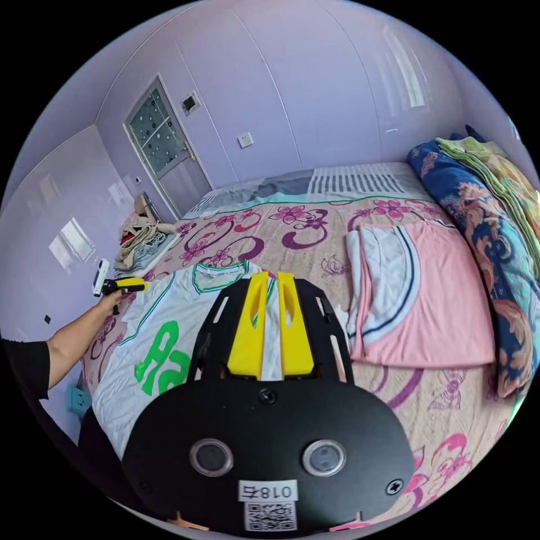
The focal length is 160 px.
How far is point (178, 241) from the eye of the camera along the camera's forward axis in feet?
2.473

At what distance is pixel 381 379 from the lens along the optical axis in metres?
0.169

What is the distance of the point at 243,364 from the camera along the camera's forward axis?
0.061m

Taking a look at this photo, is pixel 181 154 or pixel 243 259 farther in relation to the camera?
pixel 181 154

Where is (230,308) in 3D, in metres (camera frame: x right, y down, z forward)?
(-0.023, 0.018, 0.086)

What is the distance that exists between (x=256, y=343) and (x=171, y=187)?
2248 mm

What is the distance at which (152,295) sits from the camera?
48.8 cm

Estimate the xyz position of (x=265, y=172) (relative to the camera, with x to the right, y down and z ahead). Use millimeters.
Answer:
(-47, -824, 1125)

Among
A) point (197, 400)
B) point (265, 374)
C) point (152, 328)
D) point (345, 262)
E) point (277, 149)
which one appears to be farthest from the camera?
point (277, 149)

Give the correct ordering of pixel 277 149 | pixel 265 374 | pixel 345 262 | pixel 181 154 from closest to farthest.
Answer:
pixel 265 374 < pixel 345 262 < pixel 277 149 < pixel 181 154

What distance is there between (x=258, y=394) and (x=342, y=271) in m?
0.317

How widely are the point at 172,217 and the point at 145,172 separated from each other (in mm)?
766

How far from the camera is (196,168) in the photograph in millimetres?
1274

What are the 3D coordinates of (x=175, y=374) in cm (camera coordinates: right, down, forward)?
(-20.3, 21.2, 26.3)

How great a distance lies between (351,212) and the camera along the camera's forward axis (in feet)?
1.495

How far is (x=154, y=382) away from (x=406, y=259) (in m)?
0.620

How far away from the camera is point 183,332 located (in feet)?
1.097

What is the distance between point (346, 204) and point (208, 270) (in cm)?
52.5

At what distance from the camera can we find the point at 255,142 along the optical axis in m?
0.941

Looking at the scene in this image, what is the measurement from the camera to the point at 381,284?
0.243 metres

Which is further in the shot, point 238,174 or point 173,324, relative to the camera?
point 238,174

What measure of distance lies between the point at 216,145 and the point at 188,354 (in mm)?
1494

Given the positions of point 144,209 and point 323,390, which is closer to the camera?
point 323,390
